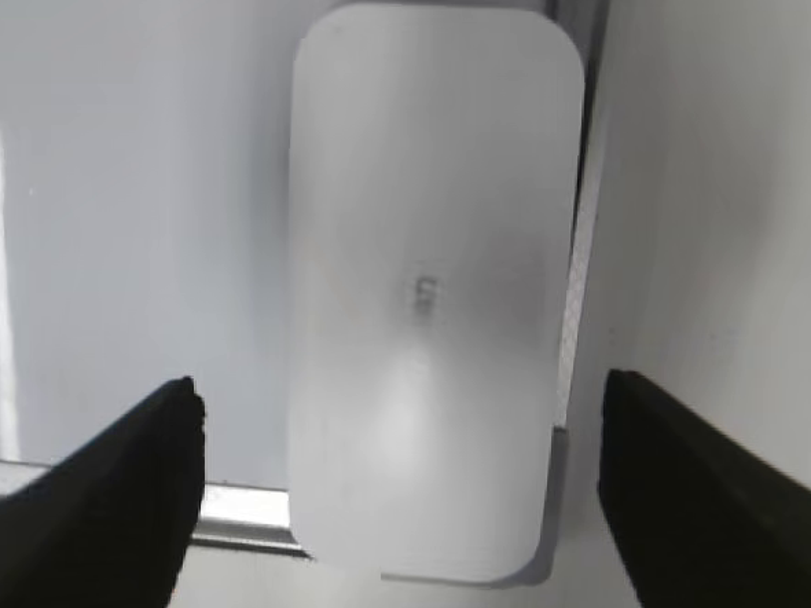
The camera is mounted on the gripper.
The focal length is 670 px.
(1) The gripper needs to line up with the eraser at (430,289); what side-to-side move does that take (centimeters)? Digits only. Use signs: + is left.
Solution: -0.8
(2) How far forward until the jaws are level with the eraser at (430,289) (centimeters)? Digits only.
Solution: 3.9
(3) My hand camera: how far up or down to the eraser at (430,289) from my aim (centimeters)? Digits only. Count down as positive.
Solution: -0.7
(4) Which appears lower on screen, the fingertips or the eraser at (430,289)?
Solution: the fingertips
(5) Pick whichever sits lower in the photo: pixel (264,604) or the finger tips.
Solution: pixel (264,604)
